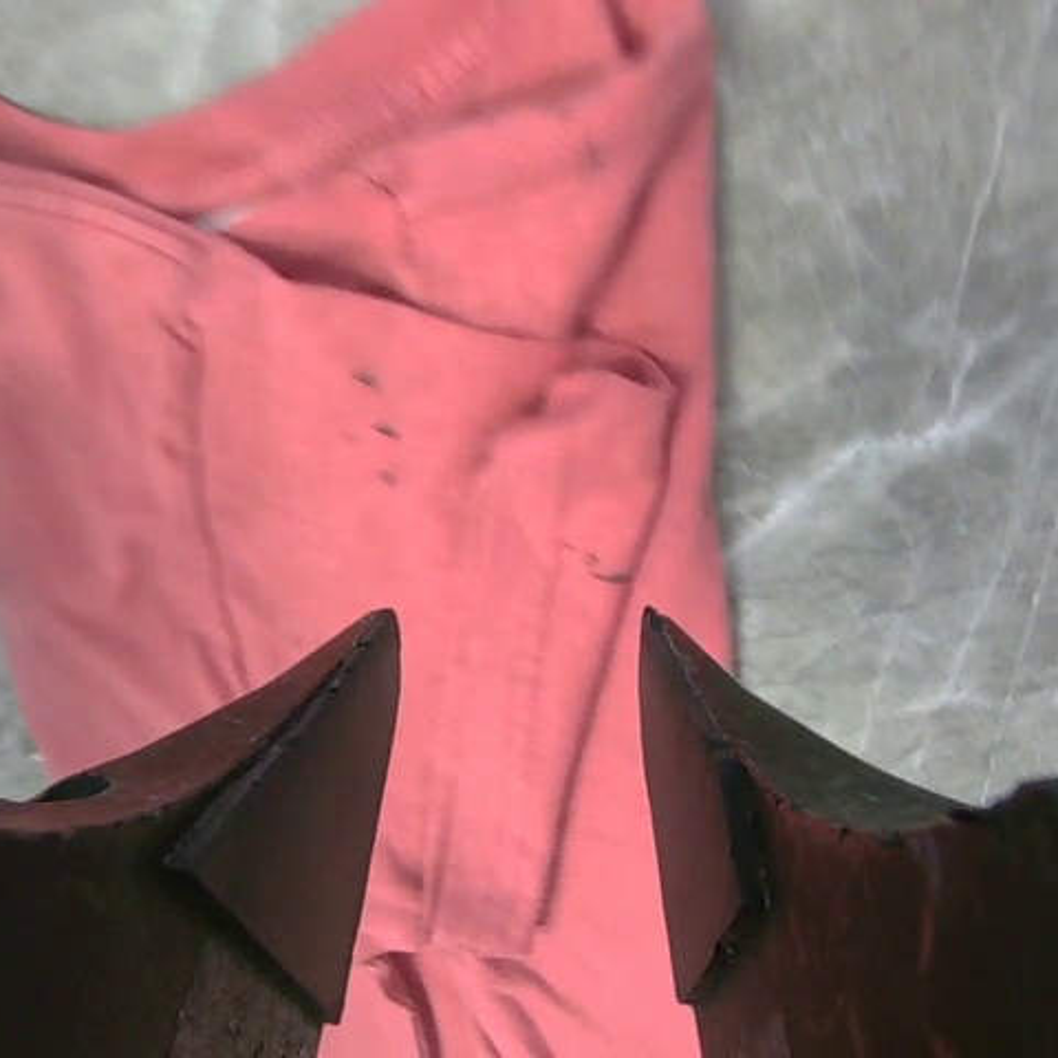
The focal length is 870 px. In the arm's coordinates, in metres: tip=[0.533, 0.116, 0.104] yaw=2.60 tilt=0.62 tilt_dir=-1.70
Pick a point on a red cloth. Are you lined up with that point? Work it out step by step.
Red cloth: at (276, 362)
Where the gripper would land if lowered straight down: (607, 516)
Error right in the image ≈ -0.091 m
Error up in the image ≈ 0.034 m
Image right, in the arm's axes = (cos(yaw), sin(yaw)) = (cos(2.60), sin(2.60)) = (-0.857, 0.516)
Image up, in the arm's axes = (-sin(yaw), cos(yaw)) = (-0.516, -0.857)
Move = error right × image right + error up × image up = -0.091 × (-0.857, 0.516) + 0.034 × (-0.516, -0.857) = (0.060, -0.076) m
Goal = tip + move = (0.533, 0.116) + (0.060, -0.076) = (0.593, 0.040) m
Distance to move = √(0.060² + (-0.076)²) = 0.097 m
Lined up (within 0.02 m)? 0.097 ≥ 0.02, so no
